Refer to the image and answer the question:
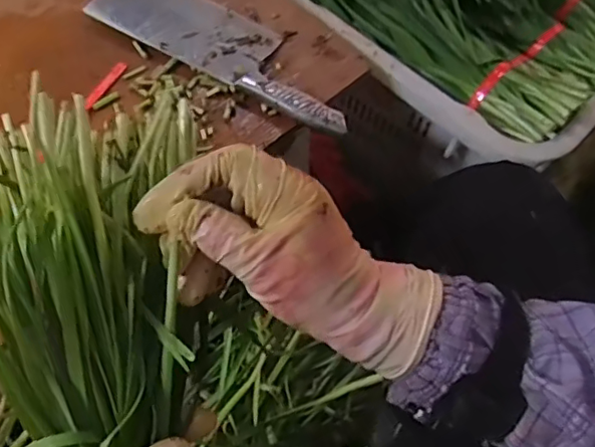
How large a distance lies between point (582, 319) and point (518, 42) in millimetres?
484

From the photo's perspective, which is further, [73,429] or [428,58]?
[428,58]

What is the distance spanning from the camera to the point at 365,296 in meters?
0.291

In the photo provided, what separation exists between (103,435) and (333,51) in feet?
1.489

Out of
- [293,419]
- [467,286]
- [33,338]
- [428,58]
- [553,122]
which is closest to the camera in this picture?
[33,338]

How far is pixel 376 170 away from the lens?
793mm

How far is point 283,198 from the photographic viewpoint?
283 millimetres

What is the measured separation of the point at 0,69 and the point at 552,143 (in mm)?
568

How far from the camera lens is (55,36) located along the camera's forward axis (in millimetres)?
597

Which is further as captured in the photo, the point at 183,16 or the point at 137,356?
the point at 183,16

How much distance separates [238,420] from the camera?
0.510 metres

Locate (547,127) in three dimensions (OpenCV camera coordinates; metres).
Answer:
(0.246, -0.095, 0.579)

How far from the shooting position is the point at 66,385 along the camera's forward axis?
276 mm

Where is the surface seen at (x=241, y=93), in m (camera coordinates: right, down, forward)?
(-0.057, -0.131, 0.580)

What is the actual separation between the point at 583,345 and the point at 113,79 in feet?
1.590

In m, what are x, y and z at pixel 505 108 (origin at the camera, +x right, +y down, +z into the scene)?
(0.212, -0.117, 0.599)

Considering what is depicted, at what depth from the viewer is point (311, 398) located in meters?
0.530

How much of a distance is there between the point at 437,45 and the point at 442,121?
0.293 feet

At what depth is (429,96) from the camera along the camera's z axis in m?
0.605

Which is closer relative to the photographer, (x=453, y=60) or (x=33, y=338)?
(x=33, y=338)

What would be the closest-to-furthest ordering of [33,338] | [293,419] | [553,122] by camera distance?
[33,338] < [293,419] < [553,122]

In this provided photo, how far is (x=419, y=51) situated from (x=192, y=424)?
0.480m

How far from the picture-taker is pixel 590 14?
0.687 metres
